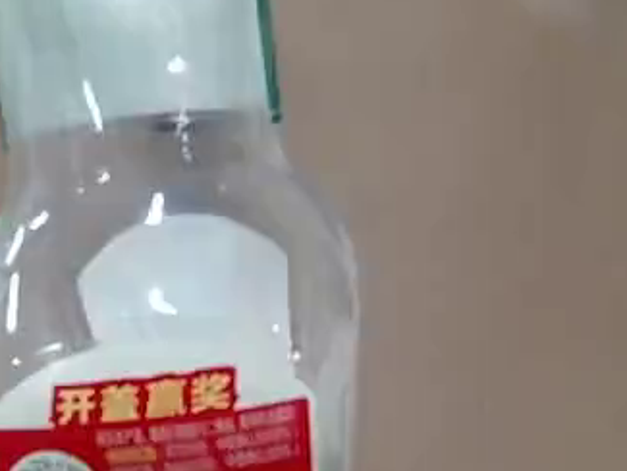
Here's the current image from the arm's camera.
1. Which is further off, the spot at 39,371 or the spot at 400,56? Use a full sentence.
In terms of distance to the camera, between the spot at 39,371 and the spot at 400,56 the larger belongs to the spot at 400,56.
2. Distance of the spot at 290,93 from the lens? Use a full sentence.
The camera sees the spot at 290,93 at a depth of 24.7 in.
3. please estimate depth for the spot at 14,163
Use a full sentence.
From where the picture was taken, the spot at 14,163 is about 3.8 in away.
4. Check whether the distance from the camera to the spot at 188,300 is below 2 in. Reply YES or NO.
NO
5. Estimate the camera's range to the spot at 276,342. Use a full sentence.
From where the picture was taken, the spot at 276,342 is about 3.7 in away.
